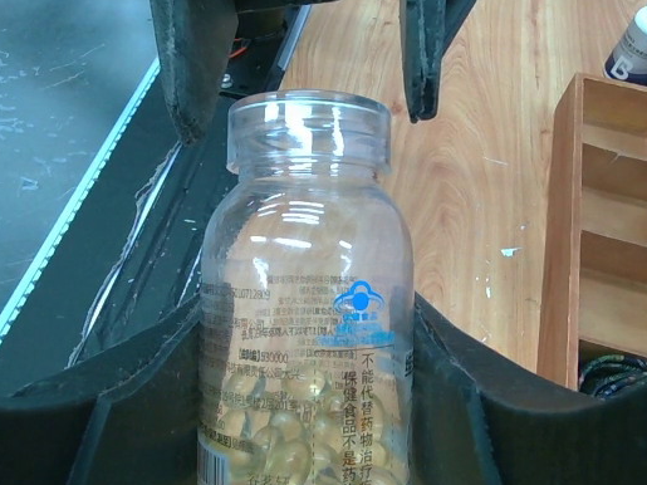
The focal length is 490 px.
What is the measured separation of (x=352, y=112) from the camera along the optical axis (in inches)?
3.83

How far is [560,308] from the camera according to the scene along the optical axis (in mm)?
323

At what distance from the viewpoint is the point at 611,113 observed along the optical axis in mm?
440

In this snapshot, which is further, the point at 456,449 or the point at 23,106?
the point at 23,106

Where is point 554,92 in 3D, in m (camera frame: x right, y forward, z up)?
(0.232, 0.481, 0.150)

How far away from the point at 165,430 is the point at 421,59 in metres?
0.090

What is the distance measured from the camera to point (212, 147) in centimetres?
42.9

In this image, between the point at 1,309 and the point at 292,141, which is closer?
the point at 292,141

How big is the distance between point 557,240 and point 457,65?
0.740 ft

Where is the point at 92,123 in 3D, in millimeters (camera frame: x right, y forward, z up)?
(-206, 436, 106)

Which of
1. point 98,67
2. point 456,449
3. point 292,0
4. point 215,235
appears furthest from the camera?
point 98,67

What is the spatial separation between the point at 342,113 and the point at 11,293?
0.349 metres

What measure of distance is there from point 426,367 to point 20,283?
353mm

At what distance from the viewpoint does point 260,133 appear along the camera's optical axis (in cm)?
10.0

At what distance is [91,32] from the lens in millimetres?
498

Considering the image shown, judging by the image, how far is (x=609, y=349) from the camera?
0.979 feet

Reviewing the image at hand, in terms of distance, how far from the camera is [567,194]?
0.370 metres

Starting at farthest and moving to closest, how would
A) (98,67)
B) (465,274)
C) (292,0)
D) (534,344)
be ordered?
(98,67)
(465,274)
(534,344)
(292,0)

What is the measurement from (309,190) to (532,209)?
36.0cm

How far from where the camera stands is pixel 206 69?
0.373ft

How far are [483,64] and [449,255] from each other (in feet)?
0.774

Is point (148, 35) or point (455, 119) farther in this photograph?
point (148, 35)

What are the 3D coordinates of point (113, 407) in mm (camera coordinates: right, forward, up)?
(-31, 72, -24)
